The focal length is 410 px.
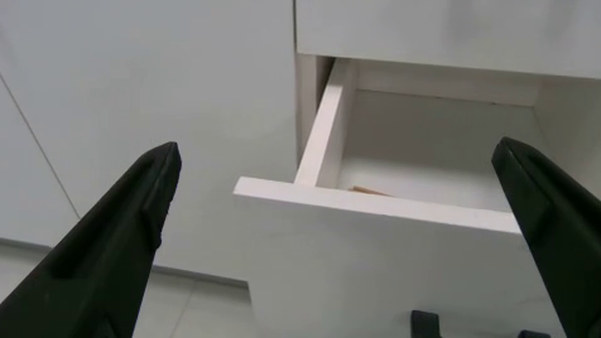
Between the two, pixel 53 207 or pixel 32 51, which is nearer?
pixel 32 51

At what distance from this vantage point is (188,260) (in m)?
0.689

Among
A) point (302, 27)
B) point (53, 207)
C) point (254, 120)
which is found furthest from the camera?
point (53, 207)

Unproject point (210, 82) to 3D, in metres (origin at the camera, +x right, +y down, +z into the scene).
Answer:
(-0.101, -0.097, 0.467)

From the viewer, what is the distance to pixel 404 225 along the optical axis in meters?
0.264

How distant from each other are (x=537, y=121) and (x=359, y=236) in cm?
47.9

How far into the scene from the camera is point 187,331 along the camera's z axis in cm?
72.2

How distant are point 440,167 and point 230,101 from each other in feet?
0.944

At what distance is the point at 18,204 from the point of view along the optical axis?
2.298 feet

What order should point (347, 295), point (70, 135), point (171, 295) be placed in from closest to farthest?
point (347, 295)
point (70, 135)
point (171, 295)

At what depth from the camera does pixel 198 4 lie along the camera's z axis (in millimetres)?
414

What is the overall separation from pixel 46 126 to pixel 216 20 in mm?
313

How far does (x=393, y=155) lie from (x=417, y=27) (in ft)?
0.706

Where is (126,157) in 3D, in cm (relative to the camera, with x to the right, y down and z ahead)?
(-23.7, -1.6, 56.9)

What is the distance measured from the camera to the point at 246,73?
0.451 meters

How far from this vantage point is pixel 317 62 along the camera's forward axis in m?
0.439

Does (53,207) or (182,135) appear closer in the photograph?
(182,135)

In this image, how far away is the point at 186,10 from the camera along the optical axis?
422mm

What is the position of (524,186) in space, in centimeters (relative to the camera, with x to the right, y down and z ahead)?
(6.2, 0.5, 11.2)

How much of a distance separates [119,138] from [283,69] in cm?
25.6

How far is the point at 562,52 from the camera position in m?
0.373

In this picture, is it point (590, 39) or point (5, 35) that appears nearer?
point (590, 39)

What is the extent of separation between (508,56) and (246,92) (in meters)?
0.269
